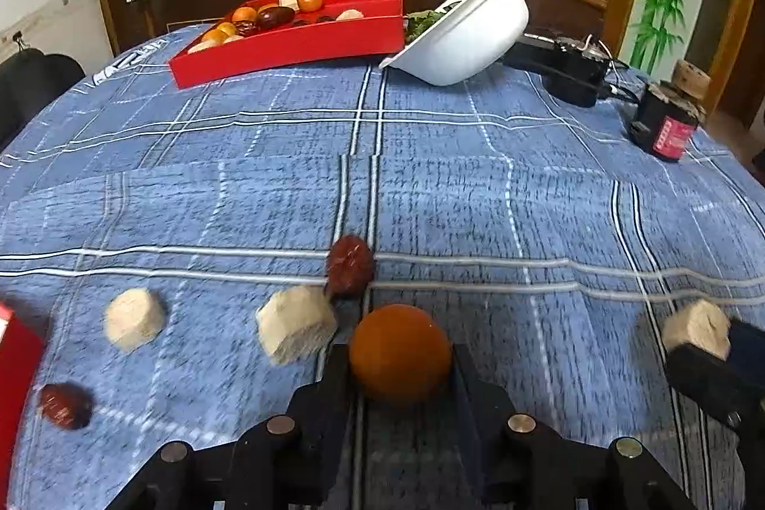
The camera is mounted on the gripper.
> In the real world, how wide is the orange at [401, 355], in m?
0.030 meters.
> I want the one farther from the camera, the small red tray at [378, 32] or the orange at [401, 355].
The small red tray.
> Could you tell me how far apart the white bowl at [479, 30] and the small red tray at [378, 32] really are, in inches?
4.0 inches.
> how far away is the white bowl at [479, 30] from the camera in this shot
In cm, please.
20.1 centimeters.
